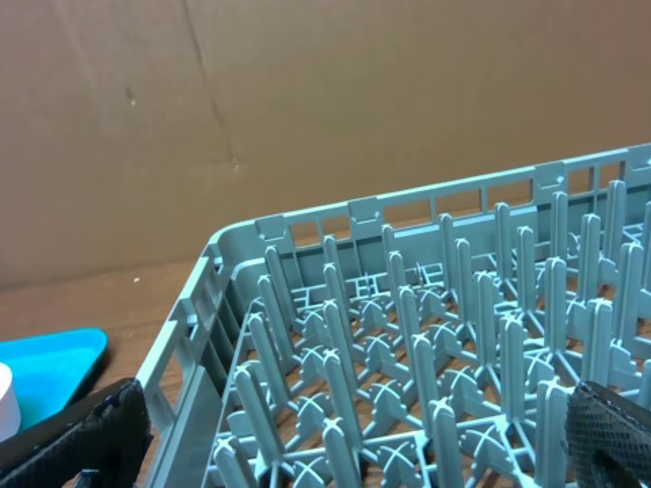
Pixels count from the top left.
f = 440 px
From the camera's point of view, which is nearer: the spot at (133,174) or the spot at (296,222)?
A: the spot at (133,174)
B: the spot at (296,222)
-> B: the spot at (296,222)
What's the range from the camera to the spot at (505,152)?
A: 57.8 cm
B: 34.6 cm
-> A: 57.8 cm
Let me know the depth of the spot at (29,49).
A: 33.9 cm
B: 89.8 cm
C: 20.8 cm
D: 55.2 cm
-> D: 55.2 cm
What's the distance to the spot at (115,309) from the camera position?
A: 101.8 cm
B: 56.8 cm
-> B: 56.8 cm
Which has the larger distance to the camera, the spot at (309,298) or the spot at (442,164)?
A: the spot at (442,164)
B: the spot at (309,298)
-> A: the spot at (442,164)
What's the straight distance from the spot at (29,49) over to the spot at (115,309)?
A: 33.2 cm
B: 104.6 cm
C: 185.5 cm
D: 59.0 cm
-> A: 33.2 cm
